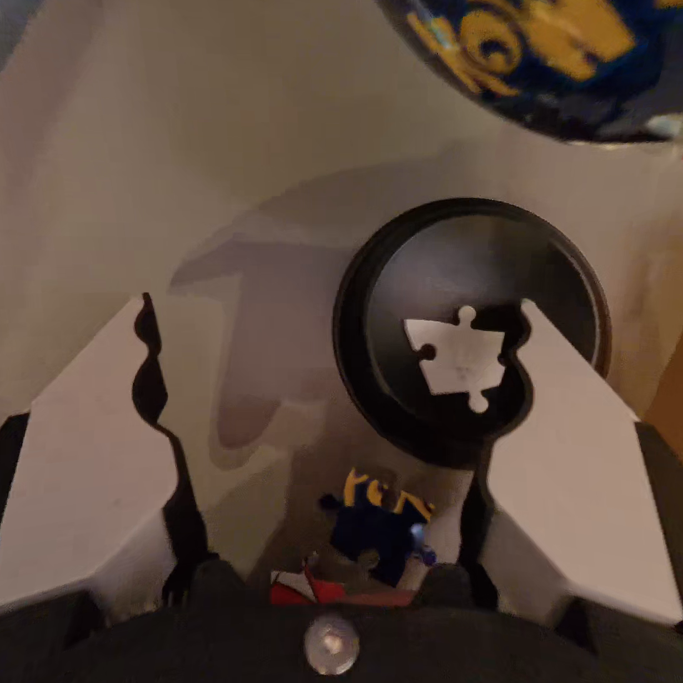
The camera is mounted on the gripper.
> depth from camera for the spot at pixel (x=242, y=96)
The depth is 16.4 centimeters.
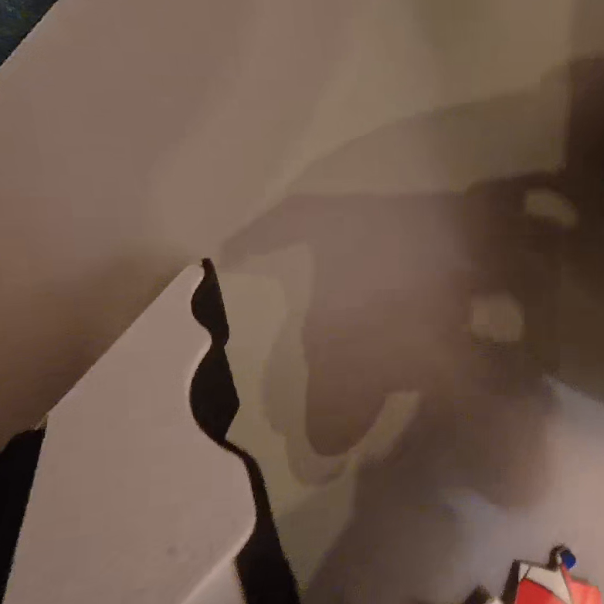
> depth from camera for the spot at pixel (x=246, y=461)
The depth is 8.4 centimeters.
